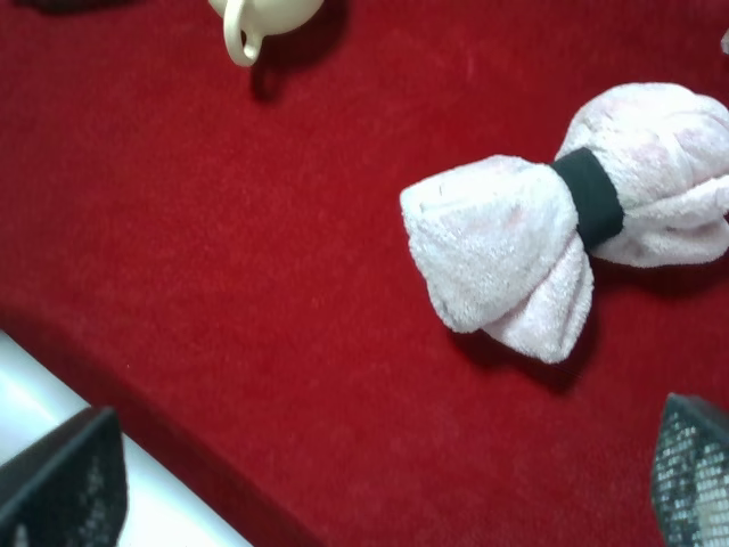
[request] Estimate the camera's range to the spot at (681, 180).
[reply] 36 cm.
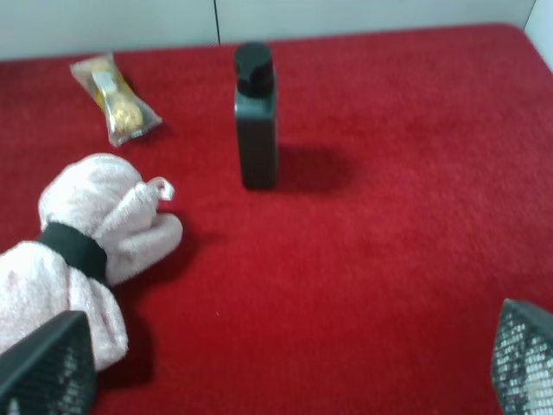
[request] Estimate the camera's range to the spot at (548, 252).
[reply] 46 cm.
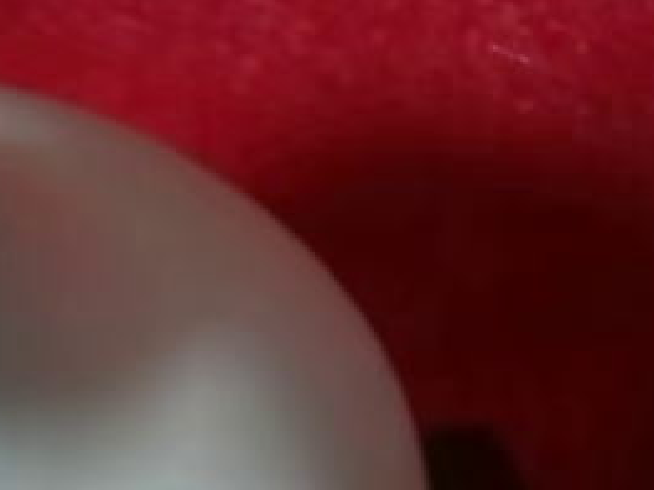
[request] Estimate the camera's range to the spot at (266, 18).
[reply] 16 cm.
